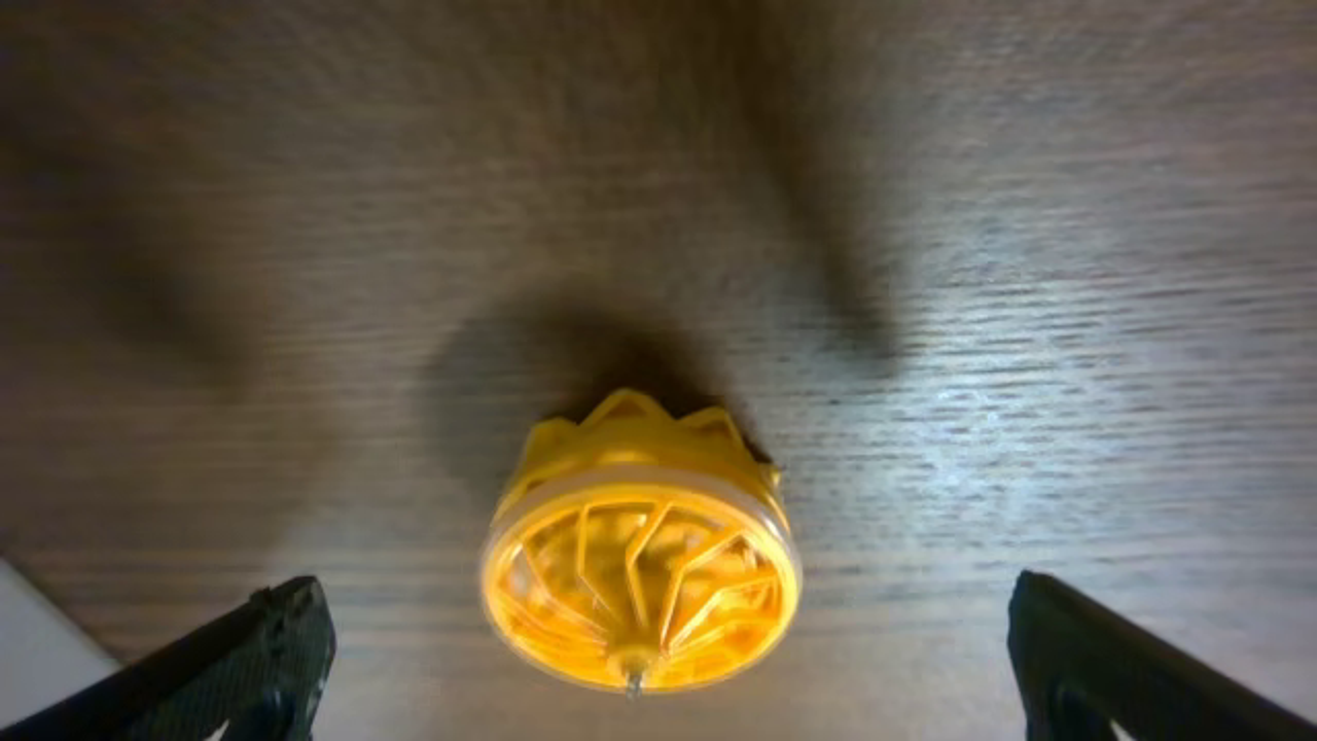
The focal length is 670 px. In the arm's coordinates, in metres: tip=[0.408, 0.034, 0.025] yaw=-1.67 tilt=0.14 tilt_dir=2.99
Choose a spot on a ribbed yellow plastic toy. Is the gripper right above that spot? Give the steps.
Ribbed yellow plastic toy: at (643, 562)
Going straight down, the gripper lands at: (651, 580)
Offset right in the image: about -0.001 m
Offset up in the image: about 0.001 m
Image right, in the arm's axes = (cos(yaw), sin(yaw)) = (cos(-1.67), sin(-1.67)) = (-0.099, -0.995)
Image up, in the arm's axes = (-sin(yaw), cos(yaw)) = (0.995, -0.099)
Move = offset right * image right + offset up * image up = -0.001 * (-0.099, -0.995) + 0.001 * (0.995, -0.099) = (0.001, 0.001) m
New position = tip + move = (0.408, 0.034) + (0.001, 0.001) = (0.409, 0.035) m
Length of the move = sqrt(0.001^2 + 0.001^2) = 0.001 m
Lined up (within 0.02 m)? 0.001 < 0.02, so yes
